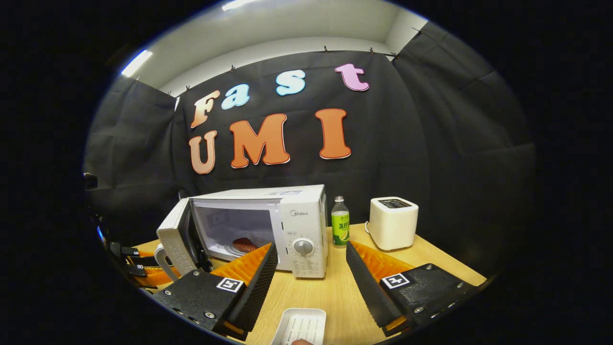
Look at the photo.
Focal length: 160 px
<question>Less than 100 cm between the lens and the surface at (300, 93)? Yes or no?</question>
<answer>Yes</answer>
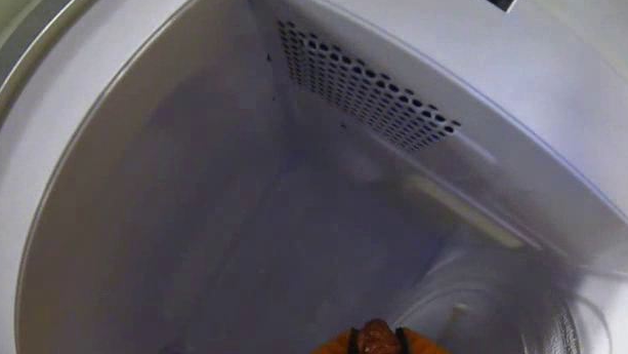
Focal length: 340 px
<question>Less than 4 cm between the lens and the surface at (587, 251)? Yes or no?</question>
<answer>No</answer>
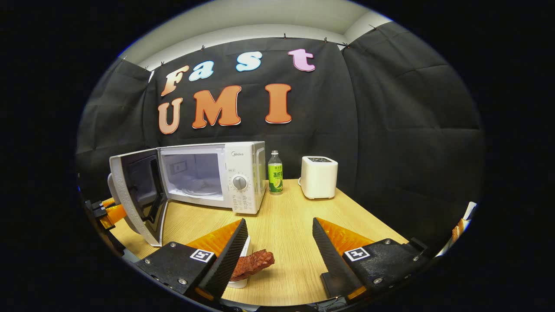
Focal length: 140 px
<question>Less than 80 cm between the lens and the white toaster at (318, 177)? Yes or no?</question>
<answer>Yes</answer>
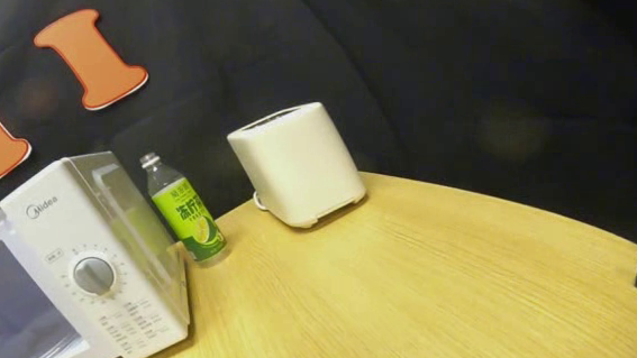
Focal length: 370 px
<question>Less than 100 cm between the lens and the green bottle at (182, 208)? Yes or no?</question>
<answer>Yes</answer>
